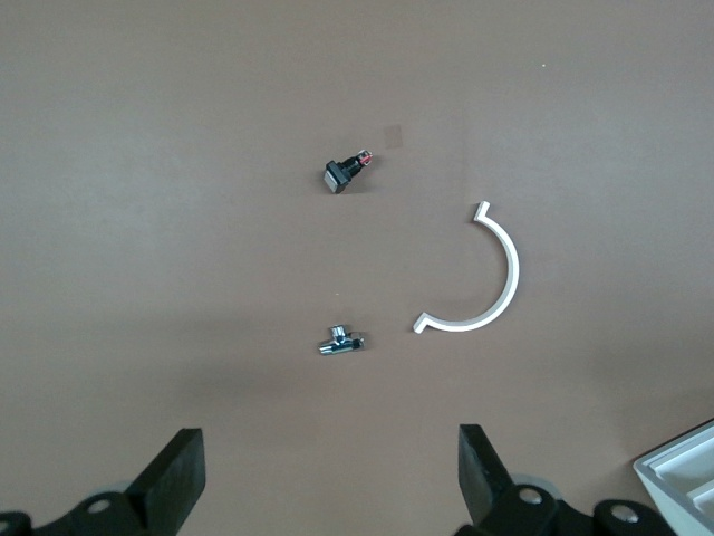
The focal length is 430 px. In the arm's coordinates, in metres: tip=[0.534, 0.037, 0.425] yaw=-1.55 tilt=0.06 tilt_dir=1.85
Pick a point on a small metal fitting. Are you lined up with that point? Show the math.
Small metal fitting: pixel (343, 341)
Going straight down, the gripper lands at: (370, 285)
Offset right in the picture ≈ -0.039 m
Offset up in the picture ≈ -0.072 m
Picture right, in the arm's axes = (cos(yaw), sin(yaw)) = (cos(-1.55), sin(-1.55)) = (0.021, -1.000)
Picture up, in the arm's axes = (-sin(yaw), cos(yaw)) = (1.000, 0.021)
Move = offset right * picture right + offset up * picture up = -0.039 * (0.021, -1.000) + (-0.072) * (1.000, 0.021) = (-0.073, 0.037) m
New position = tip + move = (0.534, 0.037) + (-0.073, 0.037) = (0.461, 0.074) m
Length of the move = sqrt((-0.073)^2 + 0.037^2) = 0.082 m
Lined up (within 0.02 m)? 0.082 >= 0.02, so no
